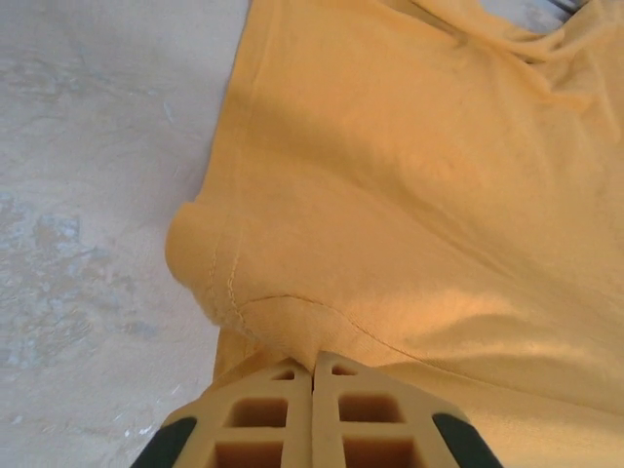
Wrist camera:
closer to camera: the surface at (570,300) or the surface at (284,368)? the surface at (284,368)
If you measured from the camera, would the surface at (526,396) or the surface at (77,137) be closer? the surface at (77,137)
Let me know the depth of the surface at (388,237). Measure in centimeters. approx. 30.3 cm
